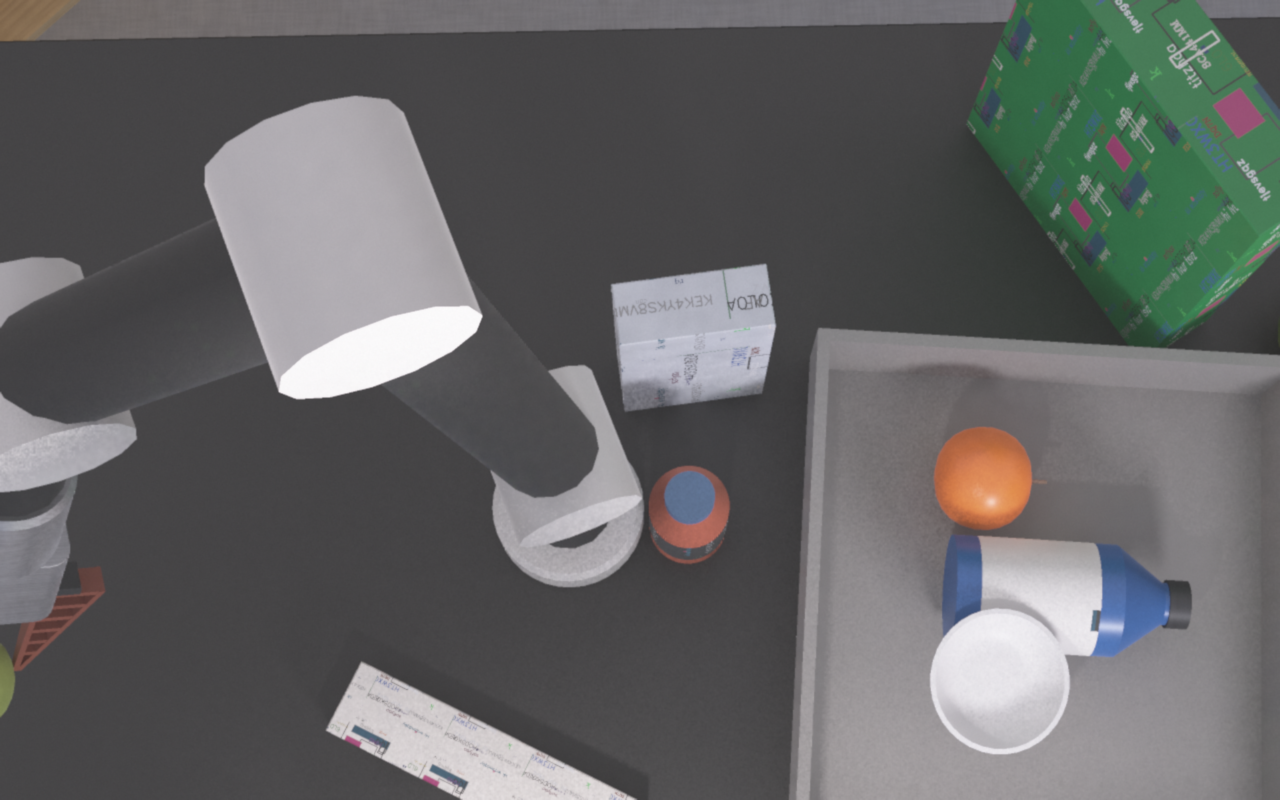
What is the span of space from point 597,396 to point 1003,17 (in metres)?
1.37

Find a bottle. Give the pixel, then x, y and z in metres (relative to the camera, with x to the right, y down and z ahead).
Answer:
[1062, 590], at (0.254, 0.115, 1.250)

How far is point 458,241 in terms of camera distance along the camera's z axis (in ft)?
4.53

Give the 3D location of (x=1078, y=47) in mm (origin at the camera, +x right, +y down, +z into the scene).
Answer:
(244, -196, 1157)

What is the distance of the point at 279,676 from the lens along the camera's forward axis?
4.318 ft

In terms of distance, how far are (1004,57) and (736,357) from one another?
24.6cm

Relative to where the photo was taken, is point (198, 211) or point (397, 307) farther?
point (198, 211)

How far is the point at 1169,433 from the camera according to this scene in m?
1.34

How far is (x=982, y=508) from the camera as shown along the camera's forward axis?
1.28 meters

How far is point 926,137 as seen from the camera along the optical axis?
139.3 centimetres

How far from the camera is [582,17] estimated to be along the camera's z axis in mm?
2374

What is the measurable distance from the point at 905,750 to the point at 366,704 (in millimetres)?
336

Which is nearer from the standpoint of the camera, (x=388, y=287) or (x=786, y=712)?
(x=388, y=287)

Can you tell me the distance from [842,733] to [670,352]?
27.4 centimetres

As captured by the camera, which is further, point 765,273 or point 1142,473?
point 1142,473

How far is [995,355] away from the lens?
129.3cm

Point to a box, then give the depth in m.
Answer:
(693, 336), 1.187 m

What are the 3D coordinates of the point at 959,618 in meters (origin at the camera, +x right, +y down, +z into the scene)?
(0.193, 0.132, 1.254)

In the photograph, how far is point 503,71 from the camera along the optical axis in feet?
4.61
